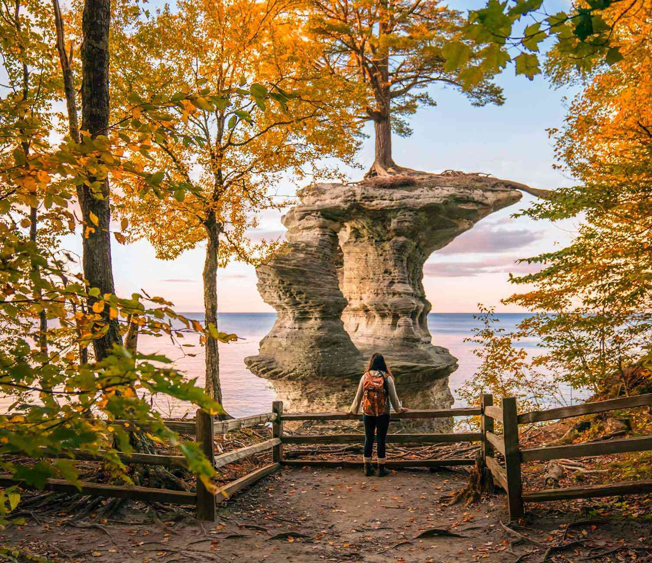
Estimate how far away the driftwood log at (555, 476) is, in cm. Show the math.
Edges: (554, 461), (554, 488)
True span ≈ 37.2 cm
Span in the image = 488 - 461 = 27 px
Focal length ≈ 490 px
Depth = focal length × true span / span in the image = 490 × 37.2 / 27 = 675.1 cm
